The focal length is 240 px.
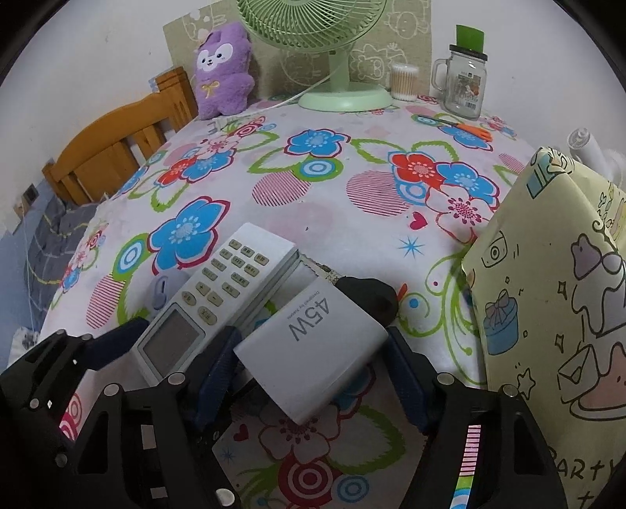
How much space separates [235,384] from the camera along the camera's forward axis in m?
0.107

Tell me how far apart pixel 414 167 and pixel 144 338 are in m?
0.267

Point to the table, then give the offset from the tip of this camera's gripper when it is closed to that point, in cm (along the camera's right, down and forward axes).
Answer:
[313, 204], offset (0.1, -8.8, 6.0)

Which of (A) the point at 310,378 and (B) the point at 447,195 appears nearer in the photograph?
(A) the point at 310,378

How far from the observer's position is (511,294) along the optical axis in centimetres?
7.9

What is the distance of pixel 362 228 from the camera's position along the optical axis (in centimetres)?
16.9

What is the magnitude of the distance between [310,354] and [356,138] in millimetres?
258

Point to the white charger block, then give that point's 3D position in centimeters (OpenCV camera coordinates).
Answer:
(313,352), at (0.1, 3.5, 9.6)

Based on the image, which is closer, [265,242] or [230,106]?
[265,242]

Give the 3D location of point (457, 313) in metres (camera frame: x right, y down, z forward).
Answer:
(0.087, 0.027, 0.123)

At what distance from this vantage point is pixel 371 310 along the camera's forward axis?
12.7cm

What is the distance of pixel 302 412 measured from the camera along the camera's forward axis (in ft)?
0.276

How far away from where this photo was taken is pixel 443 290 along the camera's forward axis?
13.3 cm

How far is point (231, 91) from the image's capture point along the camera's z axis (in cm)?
35.2

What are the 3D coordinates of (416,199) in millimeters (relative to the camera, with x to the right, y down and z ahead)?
(87, -57, 182)

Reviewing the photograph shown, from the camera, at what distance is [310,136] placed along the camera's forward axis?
0.884ft

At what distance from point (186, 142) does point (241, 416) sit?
41.6cm

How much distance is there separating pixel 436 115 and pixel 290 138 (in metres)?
0.255

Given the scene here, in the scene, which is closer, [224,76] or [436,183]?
[436,183]
